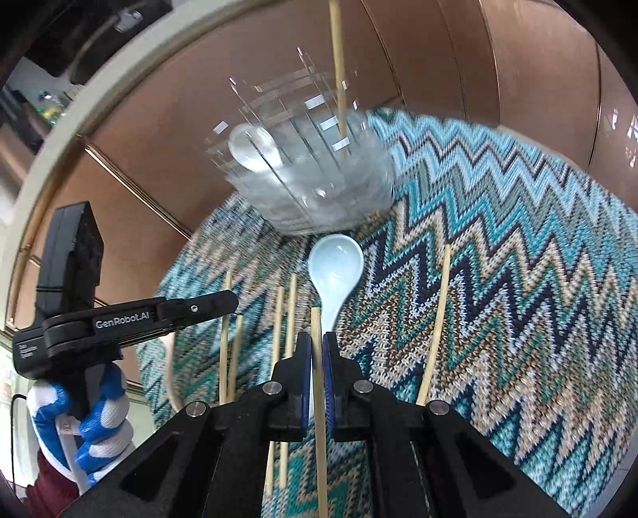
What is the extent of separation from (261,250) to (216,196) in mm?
207

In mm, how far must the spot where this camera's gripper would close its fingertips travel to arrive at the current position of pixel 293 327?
84

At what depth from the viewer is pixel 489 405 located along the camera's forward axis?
0.379 ft

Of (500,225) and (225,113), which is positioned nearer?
(500,225)

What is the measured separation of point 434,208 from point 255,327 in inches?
8.18

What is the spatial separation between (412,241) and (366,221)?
0.048 meters

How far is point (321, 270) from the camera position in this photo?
0.695 feet

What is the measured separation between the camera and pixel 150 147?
11.22 inches

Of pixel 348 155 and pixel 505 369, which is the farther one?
pixel 348 155

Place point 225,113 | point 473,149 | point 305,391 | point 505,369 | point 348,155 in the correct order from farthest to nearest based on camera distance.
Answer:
point 225,113 > point 473,149 > point 348,155 > point 505,369 > point 305,391

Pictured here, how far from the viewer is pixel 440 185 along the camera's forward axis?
0.719 feet

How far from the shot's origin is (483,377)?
127mm

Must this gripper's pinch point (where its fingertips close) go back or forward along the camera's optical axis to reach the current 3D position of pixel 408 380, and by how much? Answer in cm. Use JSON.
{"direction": "forward", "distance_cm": 2.2}

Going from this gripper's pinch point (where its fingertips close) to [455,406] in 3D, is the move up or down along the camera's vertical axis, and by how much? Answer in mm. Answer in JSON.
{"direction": "down", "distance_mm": 49}

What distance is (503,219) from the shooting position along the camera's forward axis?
17.1 centimetres

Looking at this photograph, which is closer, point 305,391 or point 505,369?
point 305,391

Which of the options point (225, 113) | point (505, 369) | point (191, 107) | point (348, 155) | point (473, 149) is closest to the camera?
point (505, 369)

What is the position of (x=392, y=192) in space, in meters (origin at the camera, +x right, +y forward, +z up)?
(0.077, 0.225, 0.084)

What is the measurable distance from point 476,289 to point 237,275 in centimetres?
24.6

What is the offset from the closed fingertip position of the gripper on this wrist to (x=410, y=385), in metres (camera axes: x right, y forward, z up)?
(0.065, 0.019, -0.038)

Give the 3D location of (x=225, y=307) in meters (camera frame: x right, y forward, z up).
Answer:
(-0.069, 0.179, -0.023)

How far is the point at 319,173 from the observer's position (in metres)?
0.180

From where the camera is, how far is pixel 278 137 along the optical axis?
21.7 centimetres

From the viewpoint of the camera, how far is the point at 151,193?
0.333m

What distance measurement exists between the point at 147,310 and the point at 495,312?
22.4 cm

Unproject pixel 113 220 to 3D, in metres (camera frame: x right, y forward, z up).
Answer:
(-0.355, 0.315, 0.100)

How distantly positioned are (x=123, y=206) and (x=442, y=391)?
1.620ft
